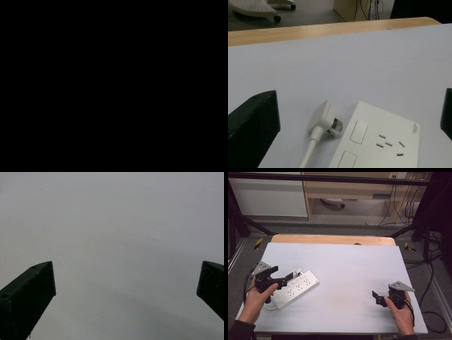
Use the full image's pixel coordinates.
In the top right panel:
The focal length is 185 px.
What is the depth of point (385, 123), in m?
0.227
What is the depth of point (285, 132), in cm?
22.3
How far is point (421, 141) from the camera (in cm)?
24.5
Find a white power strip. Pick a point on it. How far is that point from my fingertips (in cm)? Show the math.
Where the fingertips would meet: at (356, 98), depth ≈ 11.4 cm
White power strip: at (375, 154), depth ≈ 19.3 cm
Ahead = object depth - fingertip depth = 19.3 - 11.4 = 7.9 cm
Right of the fingertips ≈ 2.6 cm
Down from the fingertips ≈ 6.4 cm
Straight-line distance = sqrt(ahead^2 + right^2 + down^2) = sqrt(7.9^2 + 2.6^2 + 6.4^2) = 10.5 cm
